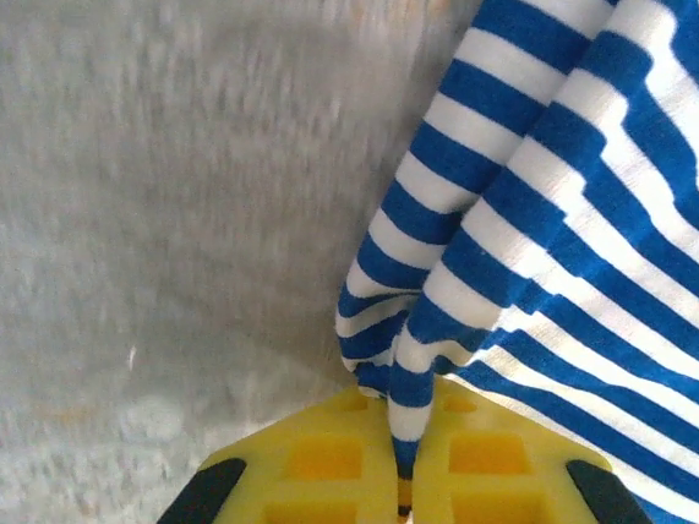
Q1. what move, relative to the hand itself, reaches the striped cloth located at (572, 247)
Answer in centimetres. A rough figure will do.
A1. Right 3 cm, up 4 cm, forward 0 cm.

